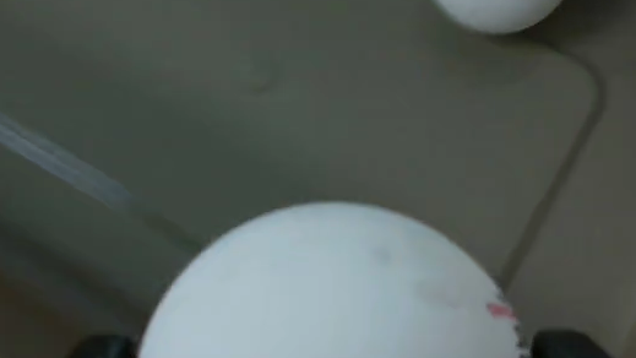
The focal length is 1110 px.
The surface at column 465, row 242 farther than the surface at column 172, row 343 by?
~19.7cm
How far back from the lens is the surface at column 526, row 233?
~29.9cm
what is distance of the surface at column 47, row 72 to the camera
~31.9cm
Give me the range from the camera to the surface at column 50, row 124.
~31.3cm
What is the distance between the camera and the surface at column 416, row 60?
~32.0cm
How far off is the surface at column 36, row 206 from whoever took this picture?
~30.4cm
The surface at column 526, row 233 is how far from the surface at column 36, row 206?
~13.3cm
